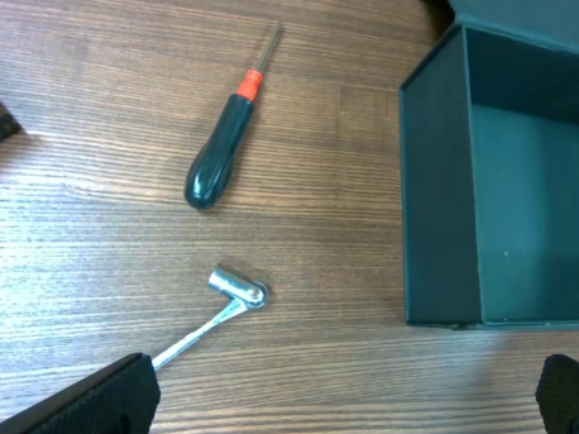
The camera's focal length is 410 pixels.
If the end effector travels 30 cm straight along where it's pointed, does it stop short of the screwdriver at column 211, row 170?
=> Nope.
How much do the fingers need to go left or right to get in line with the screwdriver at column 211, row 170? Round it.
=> Left 8 cm.
